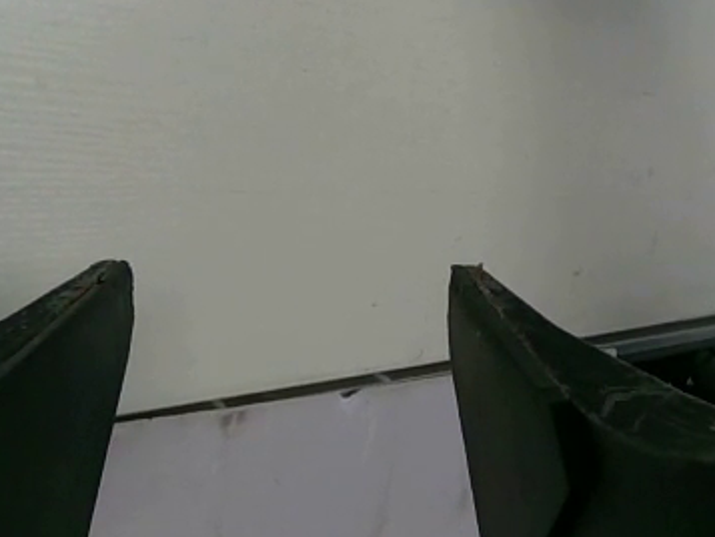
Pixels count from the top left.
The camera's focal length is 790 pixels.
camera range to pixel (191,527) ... 35.8 cm.
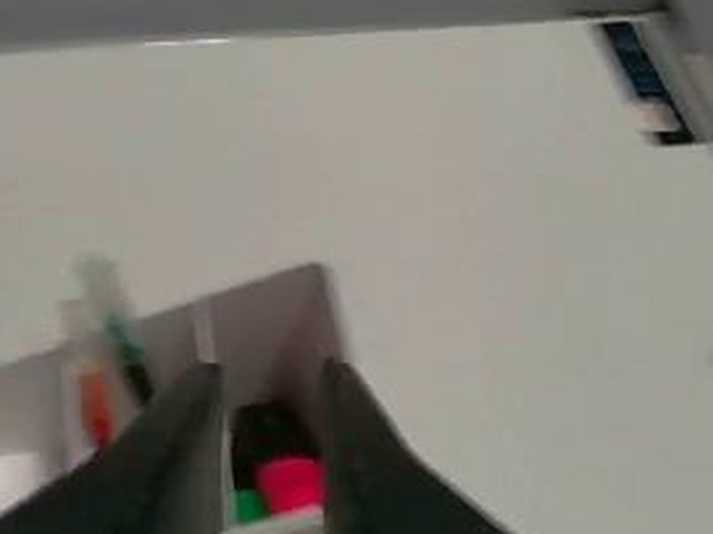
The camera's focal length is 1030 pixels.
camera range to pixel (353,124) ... 61.7 cm.
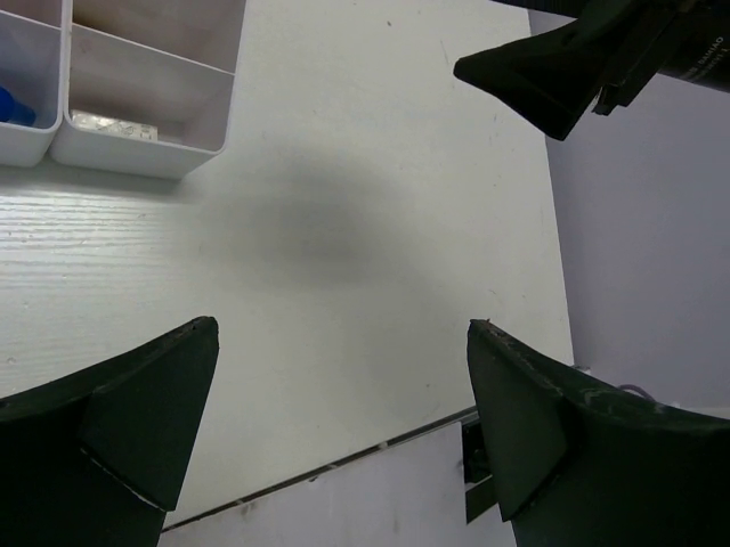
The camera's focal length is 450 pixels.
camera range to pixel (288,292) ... 40.6 cm.
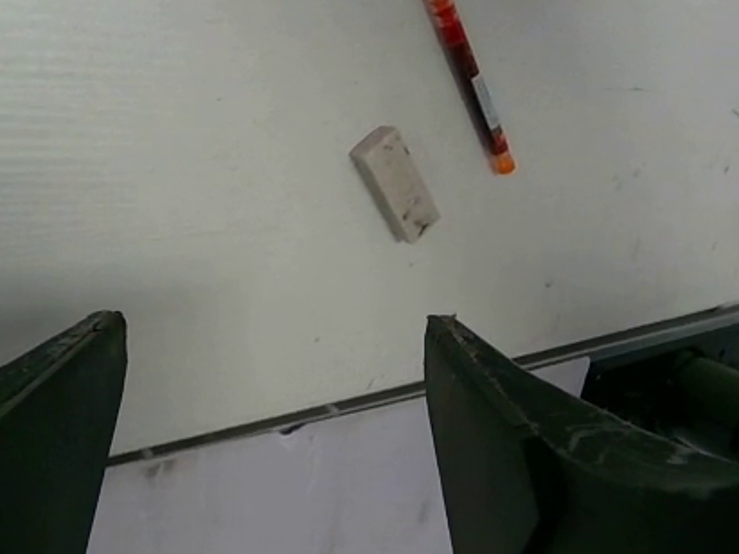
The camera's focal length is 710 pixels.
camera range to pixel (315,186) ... 30.2 cm.
